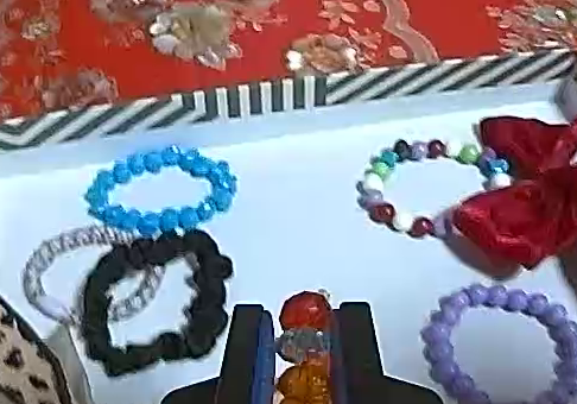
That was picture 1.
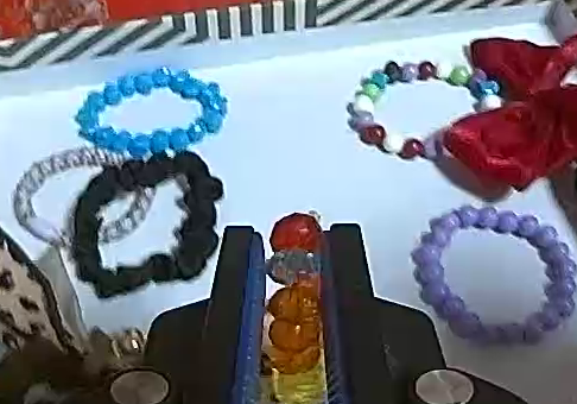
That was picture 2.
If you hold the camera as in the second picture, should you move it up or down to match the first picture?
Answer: up
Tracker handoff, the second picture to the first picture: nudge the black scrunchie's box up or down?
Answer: down
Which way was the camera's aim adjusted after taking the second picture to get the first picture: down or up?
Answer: up
